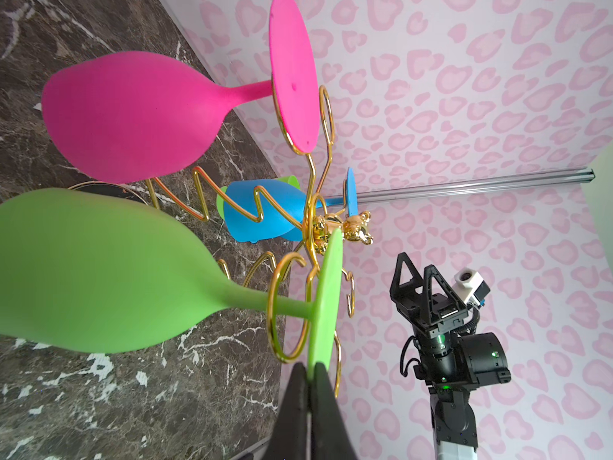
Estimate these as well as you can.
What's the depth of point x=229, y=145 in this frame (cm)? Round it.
I'd say 61 centimetres.
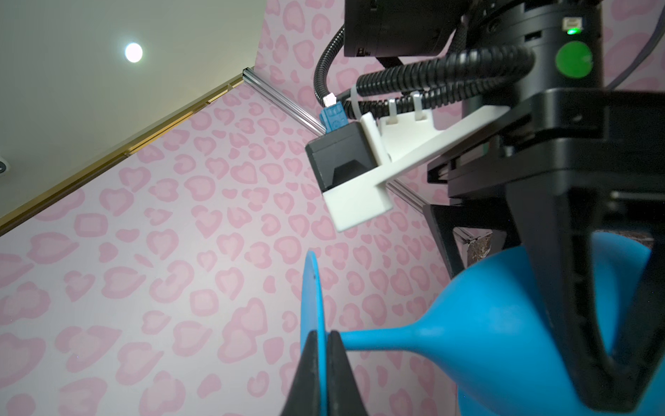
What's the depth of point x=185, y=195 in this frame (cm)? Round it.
I'd say 55 centimetres.
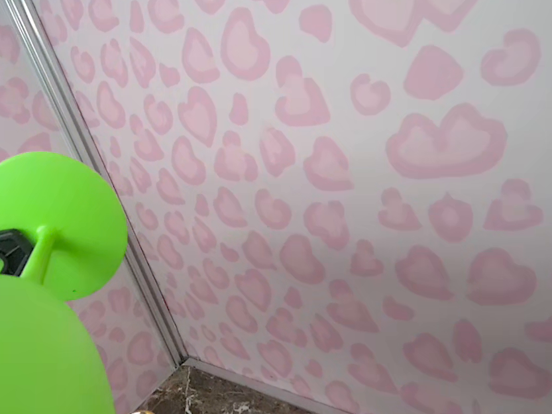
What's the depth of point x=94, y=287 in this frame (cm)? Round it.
I'd say 21 centimetres.
